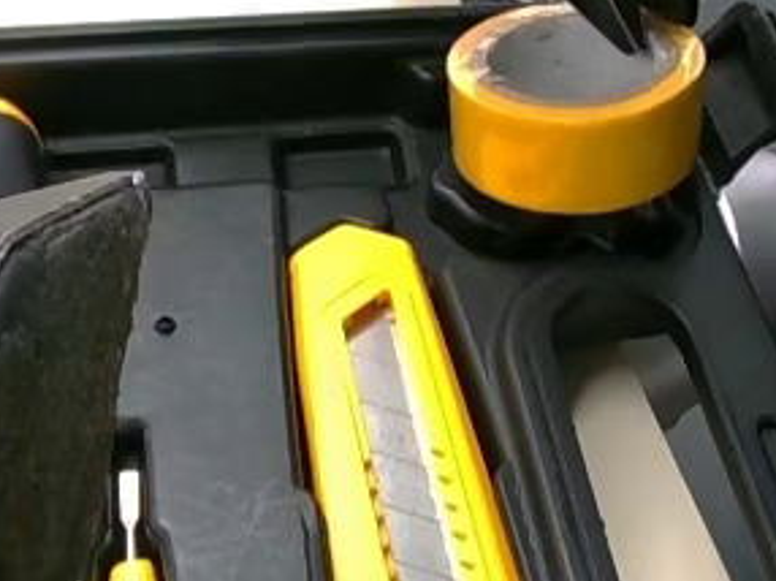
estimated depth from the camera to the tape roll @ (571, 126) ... 204 millimeters
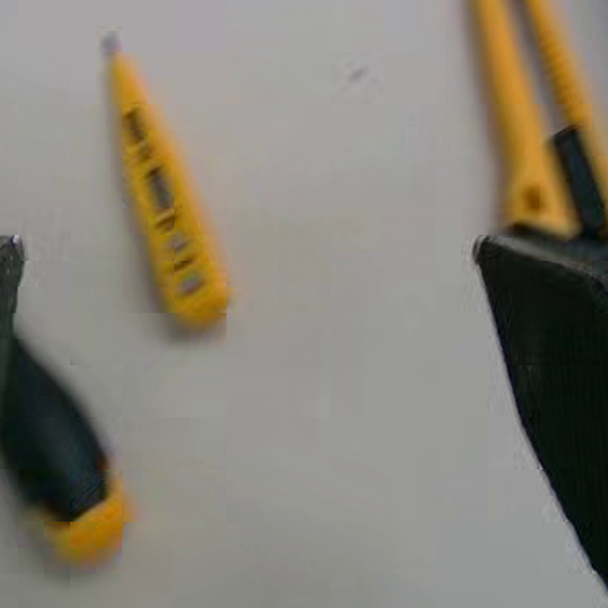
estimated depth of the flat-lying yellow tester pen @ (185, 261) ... 175 millimeters
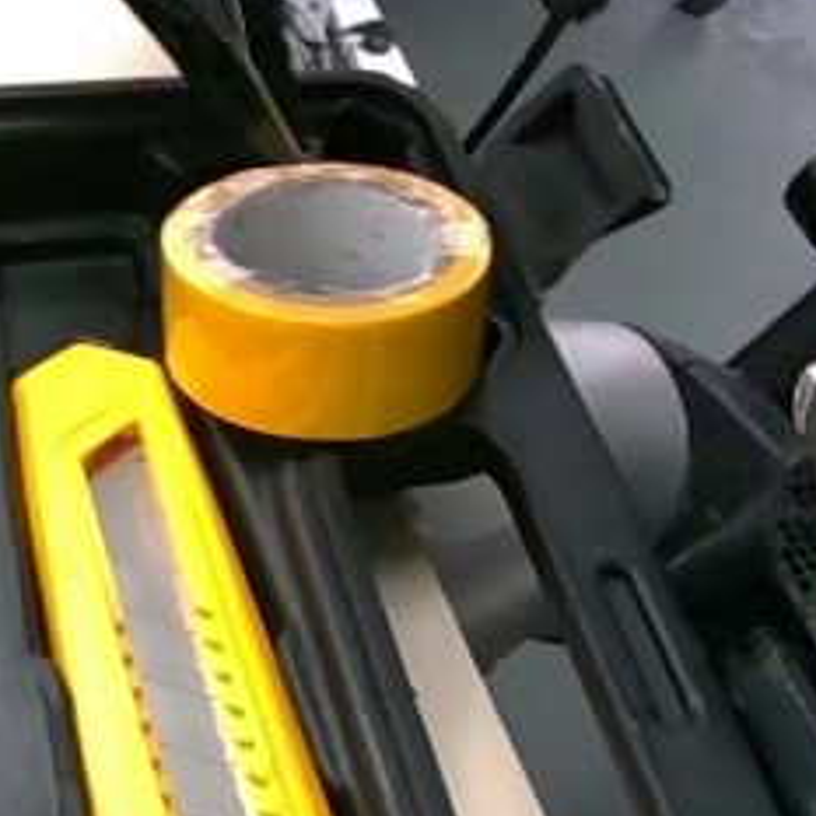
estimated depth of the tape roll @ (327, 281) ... 210 millimeters
